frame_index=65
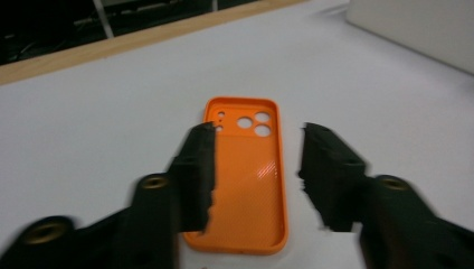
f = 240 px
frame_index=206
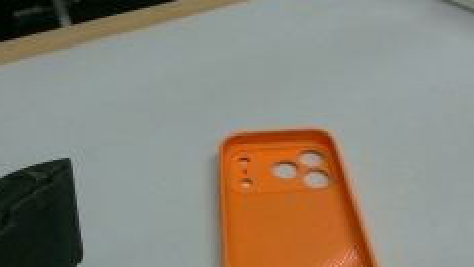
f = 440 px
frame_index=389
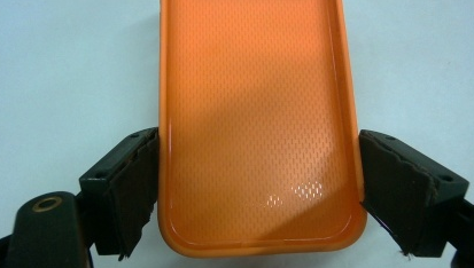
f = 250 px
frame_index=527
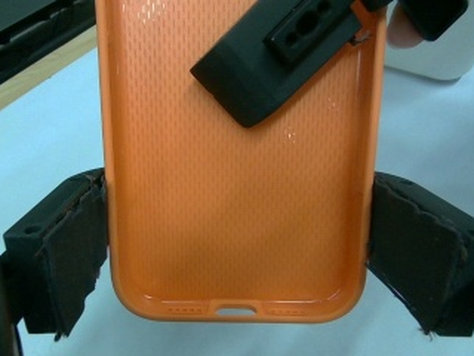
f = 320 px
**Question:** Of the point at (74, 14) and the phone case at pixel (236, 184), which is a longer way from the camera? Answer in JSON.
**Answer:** {"estimate": "point at (74, 14)"}

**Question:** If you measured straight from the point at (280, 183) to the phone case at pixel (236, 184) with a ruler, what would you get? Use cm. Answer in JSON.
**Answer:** {"estimate_cm": 1.3}

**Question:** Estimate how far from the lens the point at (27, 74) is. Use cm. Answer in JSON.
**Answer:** {"estimate_cm": 41.0}

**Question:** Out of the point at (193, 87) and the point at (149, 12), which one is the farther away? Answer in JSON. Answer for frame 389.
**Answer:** {"estimate": "point at (149, 12)"}

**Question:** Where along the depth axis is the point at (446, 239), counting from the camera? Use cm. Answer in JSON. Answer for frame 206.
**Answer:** {"estimate_cm": 23.1}

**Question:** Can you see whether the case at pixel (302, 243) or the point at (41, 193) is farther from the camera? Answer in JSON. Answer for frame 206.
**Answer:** {"estimate": "case at pixel (302, 243)"}

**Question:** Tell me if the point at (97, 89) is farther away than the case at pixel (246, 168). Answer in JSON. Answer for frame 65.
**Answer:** {"estimate": true}

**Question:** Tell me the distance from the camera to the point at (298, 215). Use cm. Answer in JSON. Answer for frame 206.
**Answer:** {"estimate_cm": 24.8}

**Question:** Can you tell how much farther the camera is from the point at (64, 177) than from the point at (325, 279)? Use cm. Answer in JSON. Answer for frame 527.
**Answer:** {"estimate_cm": 16.9}

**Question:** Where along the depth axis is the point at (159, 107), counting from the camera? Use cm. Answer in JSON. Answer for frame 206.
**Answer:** {"estimate_cm": 34.3}

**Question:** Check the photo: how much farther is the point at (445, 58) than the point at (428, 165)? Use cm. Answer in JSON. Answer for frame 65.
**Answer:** {"estimate_cm": 11.2}

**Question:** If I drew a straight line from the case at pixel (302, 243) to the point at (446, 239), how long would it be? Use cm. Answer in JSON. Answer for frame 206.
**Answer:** {"estimate_cm": 7.9}

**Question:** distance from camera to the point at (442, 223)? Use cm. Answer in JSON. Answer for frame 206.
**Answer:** {"estimate_cm": 24.0}

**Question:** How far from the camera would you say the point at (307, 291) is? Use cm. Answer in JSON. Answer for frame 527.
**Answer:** {"estimate_cm": 10.0}

